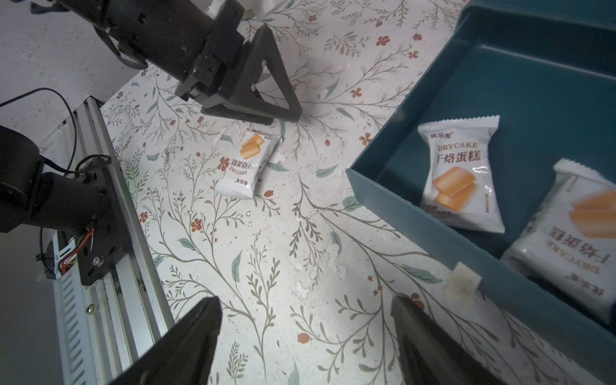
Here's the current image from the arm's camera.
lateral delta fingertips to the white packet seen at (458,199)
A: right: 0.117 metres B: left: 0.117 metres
A
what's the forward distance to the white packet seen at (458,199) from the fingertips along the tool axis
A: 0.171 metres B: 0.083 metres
B
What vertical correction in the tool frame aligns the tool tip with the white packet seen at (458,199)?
Up: 0.007 metres.
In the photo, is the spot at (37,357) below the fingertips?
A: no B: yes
B
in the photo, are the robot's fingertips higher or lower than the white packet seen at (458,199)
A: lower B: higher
A
